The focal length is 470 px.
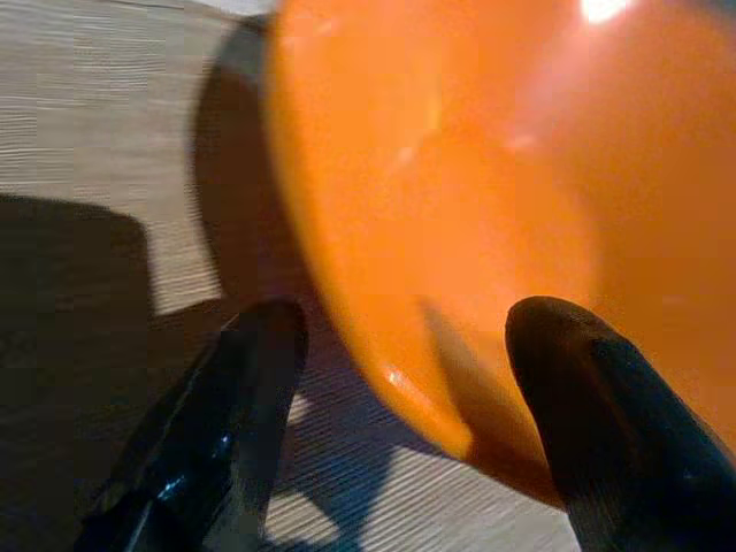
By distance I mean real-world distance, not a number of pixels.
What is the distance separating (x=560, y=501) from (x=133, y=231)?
0.378 feet

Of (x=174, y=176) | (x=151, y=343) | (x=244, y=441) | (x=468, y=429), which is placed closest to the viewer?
(x=244, y=441)

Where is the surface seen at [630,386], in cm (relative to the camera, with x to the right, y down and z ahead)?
(3.7, 1.6, 6.7)

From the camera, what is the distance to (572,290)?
167mm

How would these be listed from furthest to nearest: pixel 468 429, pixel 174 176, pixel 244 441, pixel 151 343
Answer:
pixel 174 176 → pixel 151 343 → pixel 468 429 → pixel 244 441

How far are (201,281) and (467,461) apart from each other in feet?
0.26

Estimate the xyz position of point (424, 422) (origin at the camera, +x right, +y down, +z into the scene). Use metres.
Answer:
(0.010, 0.028, 0.086)

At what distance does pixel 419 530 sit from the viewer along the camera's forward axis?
0.371 ft

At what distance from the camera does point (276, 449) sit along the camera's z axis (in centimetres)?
8.1

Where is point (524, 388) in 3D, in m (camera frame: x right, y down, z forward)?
(0.032, 0.024, 0.097)

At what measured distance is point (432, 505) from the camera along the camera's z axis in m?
0.12

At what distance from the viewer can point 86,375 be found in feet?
0.33

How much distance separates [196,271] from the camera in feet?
0.40

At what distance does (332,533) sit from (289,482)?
0.049ft

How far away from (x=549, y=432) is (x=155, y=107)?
14.3 centimetres

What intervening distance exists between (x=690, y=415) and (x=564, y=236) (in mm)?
123

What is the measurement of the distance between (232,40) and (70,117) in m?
0.07

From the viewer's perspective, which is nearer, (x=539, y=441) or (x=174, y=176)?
(x=539, y=441)

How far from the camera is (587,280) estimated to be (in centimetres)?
17.2

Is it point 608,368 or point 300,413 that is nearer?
point 608,368

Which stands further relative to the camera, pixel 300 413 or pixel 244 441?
pixel 300 413

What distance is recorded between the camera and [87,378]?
0.325ft

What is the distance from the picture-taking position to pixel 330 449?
0.12 m
